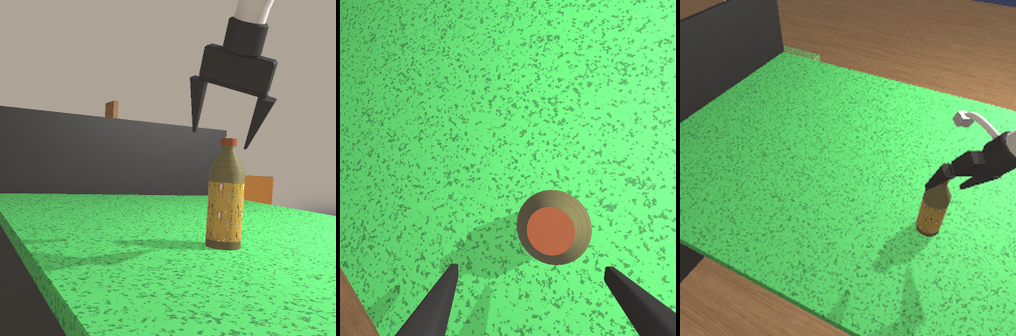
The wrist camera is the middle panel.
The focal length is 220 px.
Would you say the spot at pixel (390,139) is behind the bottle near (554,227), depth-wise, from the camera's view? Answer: yep
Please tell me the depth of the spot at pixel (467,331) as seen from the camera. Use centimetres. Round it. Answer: 33 centimetres
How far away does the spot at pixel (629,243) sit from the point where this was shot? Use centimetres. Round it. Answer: 31 centimetres
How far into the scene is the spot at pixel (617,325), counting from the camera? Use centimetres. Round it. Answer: 29 centimetres
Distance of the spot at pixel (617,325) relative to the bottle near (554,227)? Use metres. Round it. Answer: 0.25 metres
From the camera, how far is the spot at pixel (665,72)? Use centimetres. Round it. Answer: 35 centimetres
